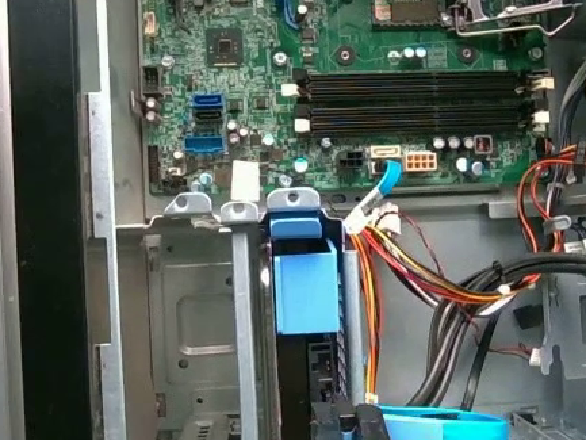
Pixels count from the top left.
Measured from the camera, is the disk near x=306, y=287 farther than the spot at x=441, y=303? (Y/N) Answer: N
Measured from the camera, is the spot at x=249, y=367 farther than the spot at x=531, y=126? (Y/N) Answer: N
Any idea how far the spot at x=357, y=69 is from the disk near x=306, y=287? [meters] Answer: 0.190 metres
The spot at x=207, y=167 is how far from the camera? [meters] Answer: 0.319 metres
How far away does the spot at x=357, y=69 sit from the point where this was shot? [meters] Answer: 0.327 metres
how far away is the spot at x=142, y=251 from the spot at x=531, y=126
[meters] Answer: 0.247 metres
